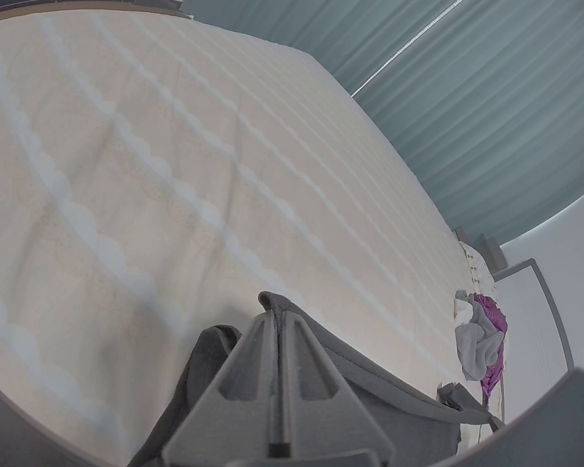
[request] how far between the spot at (167, 184) and the spot at (213, 140)
Use centimetres.
[reply] 8.5
[request] how far between the spot at (228, 253) and the spot at (228, 63)
Use centimetres.
[reply] 36.6
[request] how far between the spot at (440, 163) and the spot at (171, 50)
Use centimetres.
[reply] 163.2
[request] From this vantage point, how far off is the spot at (228, 63)? Use centimetres.
[reply] 31.8
[request] depth of the spot at (228, 253)
Use centimetres.
[reply] 17.5
[request] the depth at the spot at (167, 184)? Use centimetres.
[reply] 15.8
[request] Tell me if the spot at (171, 50) is beyond 11 centimetres from the camera.
[reply] Yes.
